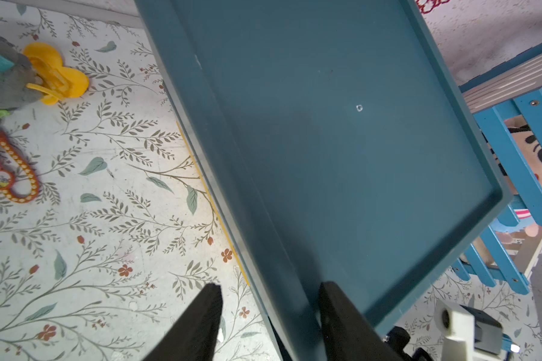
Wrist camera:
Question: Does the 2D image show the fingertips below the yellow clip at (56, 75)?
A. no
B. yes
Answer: B

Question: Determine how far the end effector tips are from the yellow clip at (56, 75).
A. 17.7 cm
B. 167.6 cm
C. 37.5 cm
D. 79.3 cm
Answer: C

